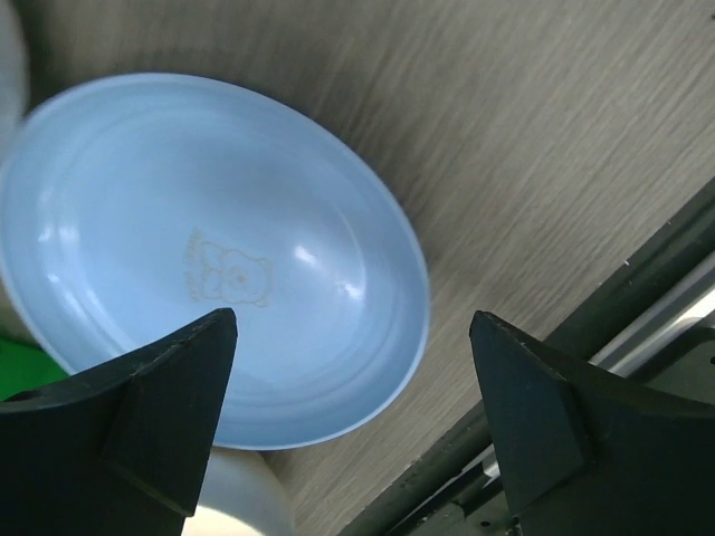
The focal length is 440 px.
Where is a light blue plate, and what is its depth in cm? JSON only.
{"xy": [168, 198], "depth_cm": 20.6}
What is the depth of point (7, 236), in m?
0.200
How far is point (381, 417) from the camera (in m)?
0.268
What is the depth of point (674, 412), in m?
0.064
